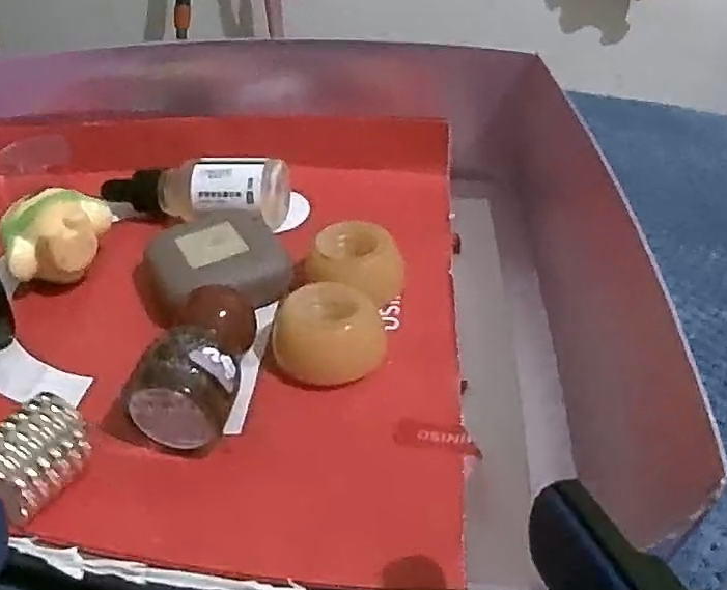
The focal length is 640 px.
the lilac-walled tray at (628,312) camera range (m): 0.150
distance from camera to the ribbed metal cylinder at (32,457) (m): 0.148
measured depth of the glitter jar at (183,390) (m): 0.161
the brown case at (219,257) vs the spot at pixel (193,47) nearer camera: brown case at (219,257)
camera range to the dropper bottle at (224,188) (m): 0.249
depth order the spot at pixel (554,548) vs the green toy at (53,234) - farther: green toy at (53,234)
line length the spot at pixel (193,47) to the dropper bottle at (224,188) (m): 0.076
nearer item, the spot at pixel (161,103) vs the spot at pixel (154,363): spot at pixel (154,363)
